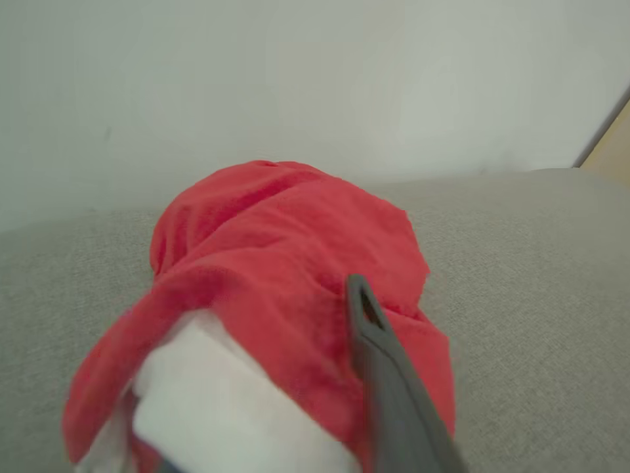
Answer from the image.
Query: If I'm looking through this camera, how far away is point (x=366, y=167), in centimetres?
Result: 49.1 cm
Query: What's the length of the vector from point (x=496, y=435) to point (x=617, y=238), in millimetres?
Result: 291 mm
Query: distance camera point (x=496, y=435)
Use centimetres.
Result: 12.2 cm
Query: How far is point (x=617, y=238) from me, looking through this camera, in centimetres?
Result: 29.5 cm
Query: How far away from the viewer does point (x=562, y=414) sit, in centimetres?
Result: 13.4 cm
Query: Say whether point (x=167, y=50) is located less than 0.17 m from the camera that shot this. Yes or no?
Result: No
